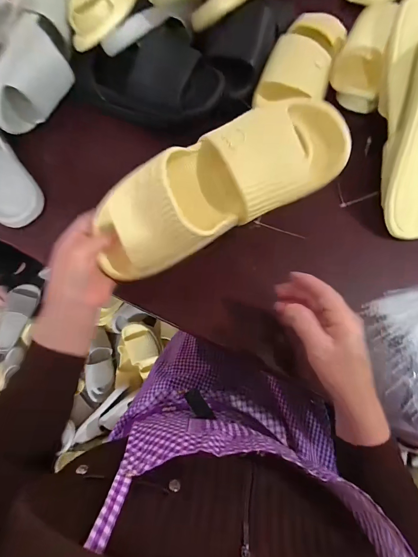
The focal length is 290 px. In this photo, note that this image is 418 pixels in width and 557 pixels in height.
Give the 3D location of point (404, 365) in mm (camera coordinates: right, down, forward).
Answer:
(250, 111, 377)

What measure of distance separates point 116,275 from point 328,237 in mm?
325

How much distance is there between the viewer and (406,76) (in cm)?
38.1

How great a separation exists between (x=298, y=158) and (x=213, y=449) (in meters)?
0.28

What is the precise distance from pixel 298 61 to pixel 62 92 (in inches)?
15.49

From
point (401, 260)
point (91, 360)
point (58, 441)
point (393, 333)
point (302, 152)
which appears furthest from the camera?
point (91, 360)

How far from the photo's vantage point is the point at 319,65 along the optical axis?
449 millimetres

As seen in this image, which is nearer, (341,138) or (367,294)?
(341,138)

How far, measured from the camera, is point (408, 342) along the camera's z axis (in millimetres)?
380

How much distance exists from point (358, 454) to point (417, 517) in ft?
0.21

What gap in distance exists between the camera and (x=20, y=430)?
308 mm

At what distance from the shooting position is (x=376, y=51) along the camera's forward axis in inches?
17.52

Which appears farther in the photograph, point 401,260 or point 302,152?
point 401,260

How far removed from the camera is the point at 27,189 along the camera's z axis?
0.48 m

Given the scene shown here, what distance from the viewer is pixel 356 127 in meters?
0.49

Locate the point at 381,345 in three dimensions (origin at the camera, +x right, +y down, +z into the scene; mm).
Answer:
(229, 88, 390)

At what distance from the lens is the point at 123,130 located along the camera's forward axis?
0.53m

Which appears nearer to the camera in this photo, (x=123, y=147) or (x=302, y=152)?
(x=302, y=152)

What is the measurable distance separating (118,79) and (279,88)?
0.26 meters

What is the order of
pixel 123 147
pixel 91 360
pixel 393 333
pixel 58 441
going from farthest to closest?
pixel 91 360 > pixel 123 147 > pixel 393 333 > pixel 58 441

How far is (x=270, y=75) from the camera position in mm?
451

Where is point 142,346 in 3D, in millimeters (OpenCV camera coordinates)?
(-230, 234, 1016)

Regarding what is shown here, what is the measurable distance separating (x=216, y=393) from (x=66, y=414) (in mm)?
253
